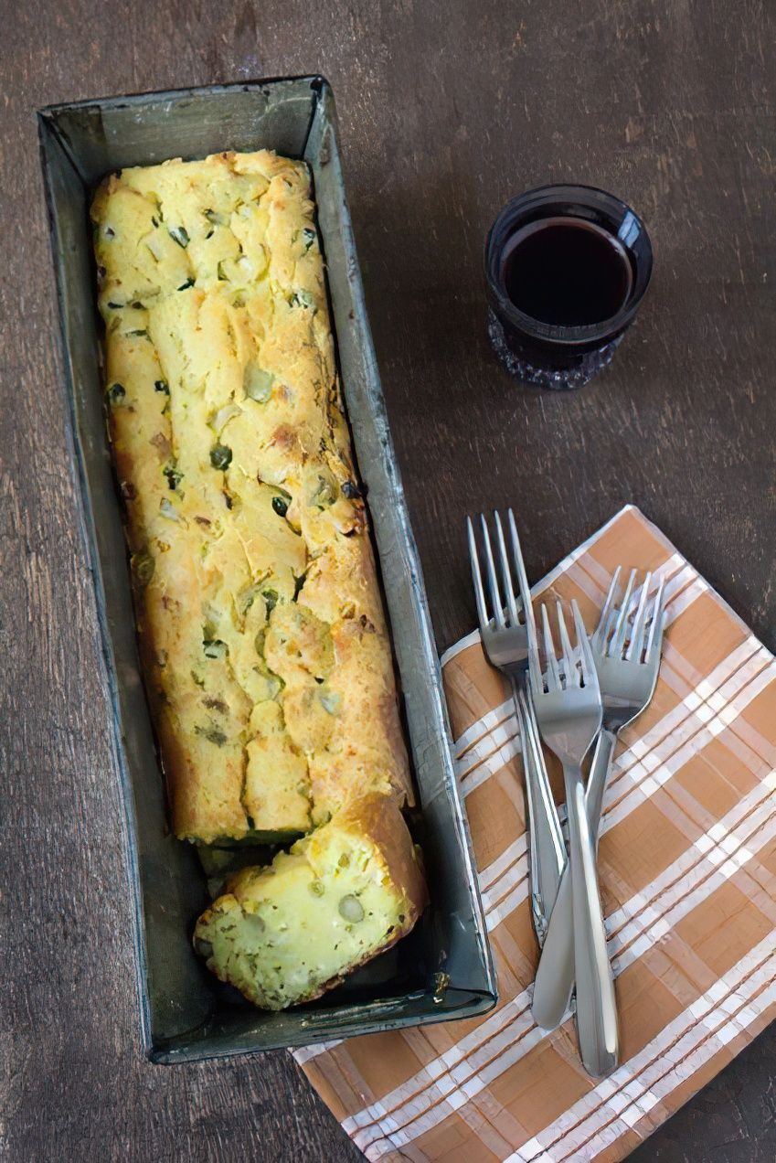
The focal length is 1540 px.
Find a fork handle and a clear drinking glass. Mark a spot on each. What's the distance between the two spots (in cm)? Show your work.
Fork handle: pixel (589, 940), depth ≈ 57.5 cm
Clear drinking glass: pixel (564, 282), depth ≈ 61.3 cm
Difference in the image plane ≈ 25.3 cm
Depth difference = 61.3 − 57.5 = 3.8 cm
Distance = √(difference in the image plane² + depth difference²) = √(25.3² + 3.8²) = 25.6 cm
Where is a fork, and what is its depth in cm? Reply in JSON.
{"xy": [570, 744], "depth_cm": 59.2}
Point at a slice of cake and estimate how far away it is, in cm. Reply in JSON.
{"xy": [318, 906], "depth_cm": 53.2}
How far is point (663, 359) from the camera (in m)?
0.65
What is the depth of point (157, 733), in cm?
56.0
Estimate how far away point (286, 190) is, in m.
0.60
